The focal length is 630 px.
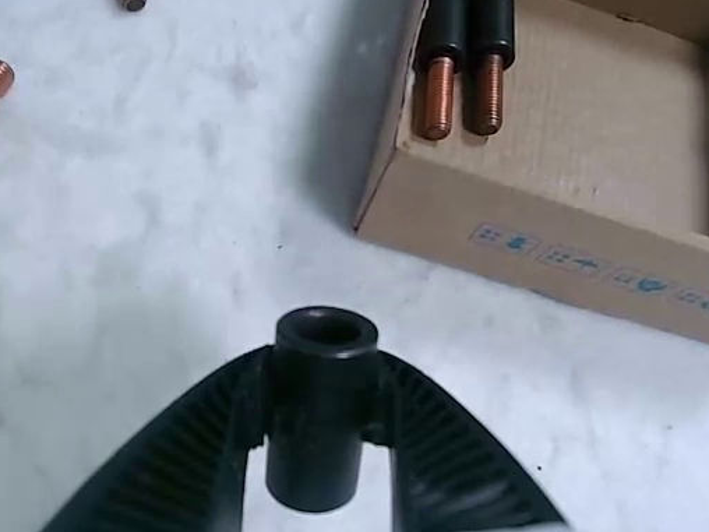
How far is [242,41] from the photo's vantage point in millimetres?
234

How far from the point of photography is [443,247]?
0.204m

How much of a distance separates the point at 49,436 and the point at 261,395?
3.18 inches

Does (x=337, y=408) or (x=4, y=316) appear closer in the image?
(x=337, y=408)

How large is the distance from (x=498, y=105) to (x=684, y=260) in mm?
85

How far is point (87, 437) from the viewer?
0.169 metres

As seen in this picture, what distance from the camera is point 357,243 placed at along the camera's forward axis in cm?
21.0

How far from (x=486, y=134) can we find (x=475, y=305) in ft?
0.211

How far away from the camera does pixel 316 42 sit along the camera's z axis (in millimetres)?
241

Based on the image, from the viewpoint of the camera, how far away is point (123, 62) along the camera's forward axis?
22.1 cm

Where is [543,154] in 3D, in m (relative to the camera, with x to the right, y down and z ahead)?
(0.071, -0.042, 0.238)

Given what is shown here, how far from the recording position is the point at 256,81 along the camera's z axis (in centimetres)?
22.8

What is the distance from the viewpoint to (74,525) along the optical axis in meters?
0.080

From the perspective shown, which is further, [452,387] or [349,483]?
[452,387]

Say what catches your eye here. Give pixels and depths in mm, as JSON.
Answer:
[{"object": "black sleeve", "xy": [314, 465], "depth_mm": 127}, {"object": "white tabletop", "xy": [150, 263], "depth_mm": 193}, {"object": "cardboard box", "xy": [553, 254], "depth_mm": 193}]

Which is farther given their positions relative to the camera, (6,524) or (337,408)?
(6,524)

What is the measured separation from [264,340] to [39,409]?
63 millimetres

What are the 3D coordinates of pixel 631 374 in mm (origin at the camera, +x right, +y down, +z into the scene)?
(93, 37, 211)
